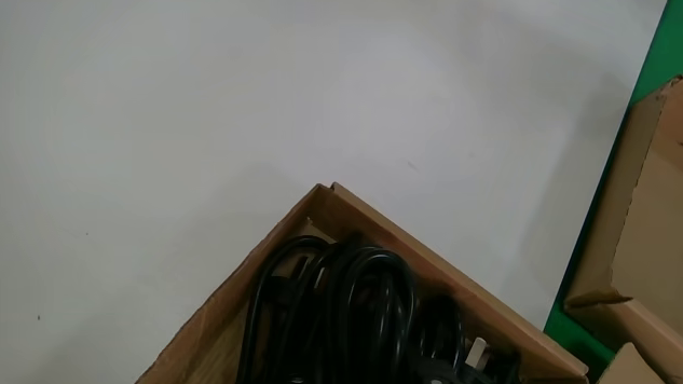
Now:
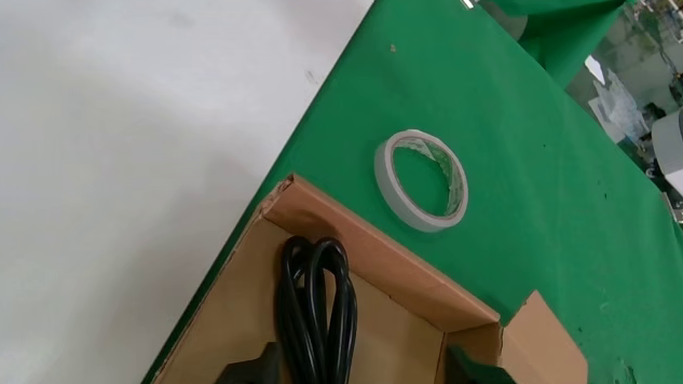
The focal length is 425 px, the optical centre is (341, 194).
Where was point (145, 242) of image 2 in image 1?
[580, 117]
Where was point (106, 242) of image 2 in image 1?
[564, 114]
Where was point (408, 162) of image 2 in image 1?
out of view
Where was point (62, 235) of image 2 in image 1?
[545, 107]
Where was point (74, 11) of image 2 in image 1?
out of view
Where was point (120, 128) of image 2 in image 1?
[555, 55]
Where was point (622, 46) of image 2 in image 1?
out of view
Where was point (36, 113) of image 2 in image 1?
[518, 45]
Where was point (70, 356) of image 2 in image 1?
[563, 166]
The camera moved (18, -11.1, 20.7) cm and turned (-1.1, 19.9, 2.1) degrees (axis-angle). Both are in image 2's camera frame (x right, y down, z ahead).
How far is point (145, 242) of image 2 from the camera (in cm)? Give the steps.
Same point in image 1: (580, 117)
Lens distortion: small
With the camera's turn undone = (580, 117) rotated by (1.1, -19.9, -2.1) degrees = (410, 113)
Shift in x = 410 - 145 = 265 px
Pixels from centre = 410 - 341 = 69 px
Depth = (focal length · move right - pixels from centre · move ahead) / shift = (425 · 18 - 69 · 20.7) / 265 = (7650 - 1428.3) / 265 = 6221.7 / 265 = 23.5 cm
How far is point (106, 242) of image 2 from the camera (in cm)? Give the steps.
Same point in image 1: (564, 114)
Lens distortion: small
With the camera's turn undone = (564, 114) rotated by (1.1, -19.9, -2.1) degrees = (397, 110)
Shift in x = 397 - 106 = 291 px
Pixels from centre = 397 - 341 = 56 px
Depth = (focal length · move right - pixels from centre · move ahead) / shift = (425 · 18 - 56 · 20.7) / 291 = (7650 - 1159.2) / 291 = 6490.8 / 291 = 22.3 cm
